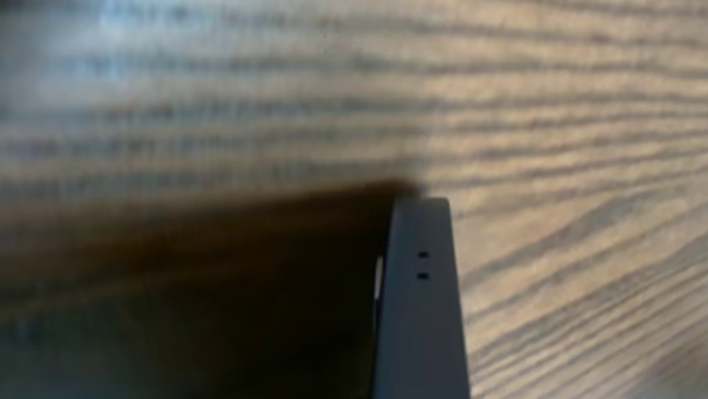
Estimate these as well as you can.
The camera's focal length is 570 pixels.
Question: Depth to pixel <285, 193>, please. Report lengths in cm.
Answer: 7.1

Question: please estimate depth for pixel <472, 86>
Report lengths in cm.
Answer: 7.7

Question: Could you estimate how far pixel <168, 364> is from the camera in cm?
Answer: 7.4

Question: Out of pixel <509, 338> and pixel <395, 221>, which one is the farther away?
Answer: pixel <509, 338>

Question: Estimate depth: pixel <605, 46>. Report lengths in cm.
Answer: 8.7

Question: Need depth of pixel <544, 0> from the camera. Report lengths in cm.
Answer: 7.7

